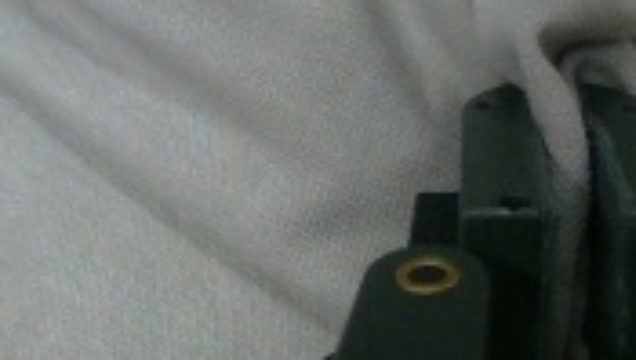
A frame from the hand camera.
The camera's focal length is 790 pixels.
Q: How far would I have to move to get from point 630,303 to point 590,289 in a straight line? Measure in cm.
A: 1.1
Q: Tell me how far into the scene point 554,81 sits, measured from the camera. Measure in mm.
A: 90
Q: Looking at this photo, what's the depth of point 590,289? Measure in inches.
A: 3.3
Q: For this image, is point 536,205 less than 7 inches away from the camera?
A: yep
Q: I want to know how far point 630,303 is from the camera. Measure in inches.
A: 2.8
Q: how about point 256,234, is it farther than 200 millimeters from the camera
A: nope
